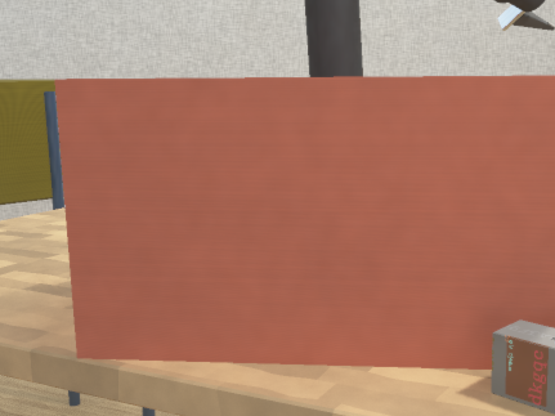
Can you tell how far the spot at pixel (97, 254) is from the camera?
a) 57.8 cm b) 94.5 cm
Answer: a) 57.8 cm
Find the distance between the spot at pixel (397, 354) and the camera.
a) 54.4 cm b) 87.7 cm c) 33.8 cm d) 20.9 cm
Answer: a) 54.4 cm
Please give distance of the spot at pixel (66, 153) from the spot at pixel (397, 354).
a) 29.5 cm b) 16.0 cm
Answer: a) 29.5 cm
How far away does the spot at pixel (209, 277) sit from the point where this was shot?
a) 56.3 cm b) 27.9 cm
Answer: a) 56.3 cm
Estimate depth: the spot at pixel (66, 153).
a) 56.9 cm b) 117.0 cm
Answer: a) 56.9 cm
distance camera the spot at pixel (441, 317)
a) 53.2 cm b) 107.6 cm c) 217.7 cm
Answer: a) 53.2 cm
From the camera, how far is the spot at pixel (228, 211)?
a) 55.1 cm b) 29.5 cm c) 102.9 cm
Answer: a) 55.1 cm
